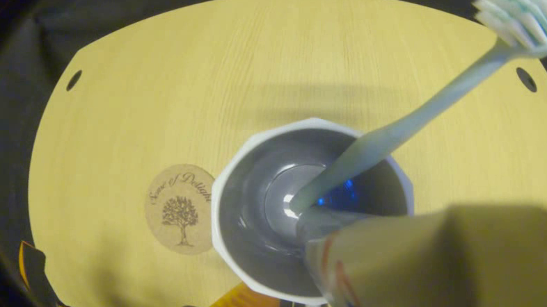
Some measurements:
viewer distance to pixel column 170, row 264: 18 cm
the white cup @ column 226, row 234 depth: 8 cm
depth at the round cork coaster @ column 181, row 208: 19 cm
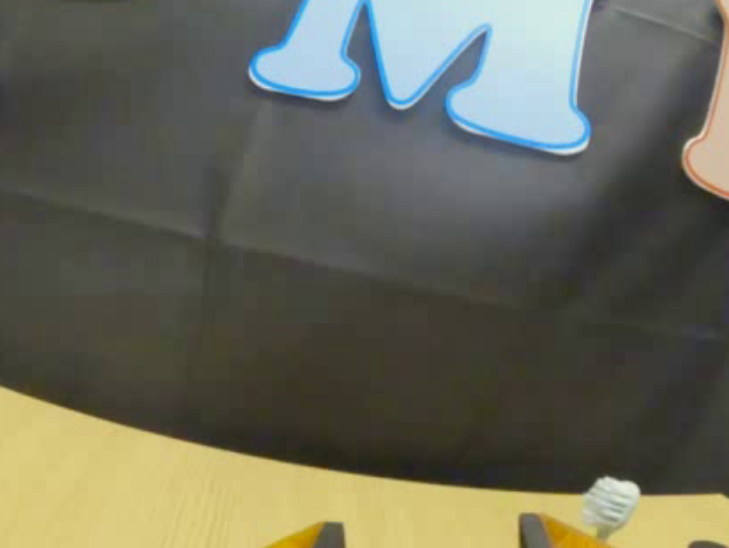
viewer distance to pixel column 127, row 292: 61 cm
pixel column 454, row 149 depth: 61 cm
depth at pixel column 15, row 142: 58 cm
